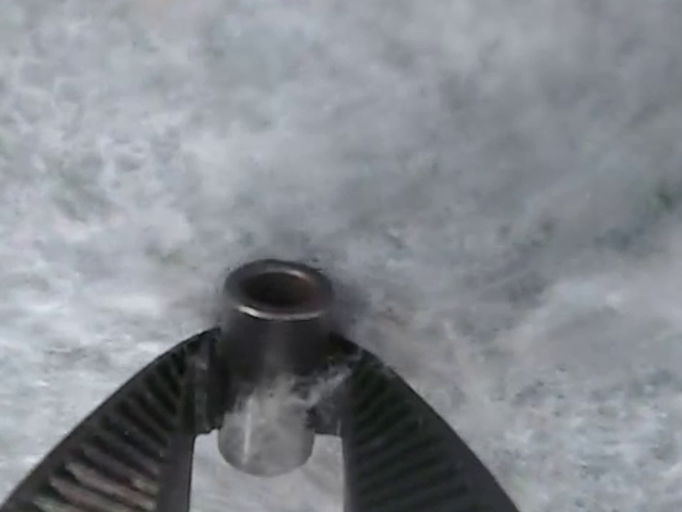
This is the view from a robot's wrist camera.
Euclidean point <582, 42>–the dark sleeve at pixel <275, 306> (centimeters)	6
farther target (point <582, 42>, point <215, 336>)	point <215, 336>
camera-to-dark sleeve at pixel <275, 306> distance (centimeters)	10
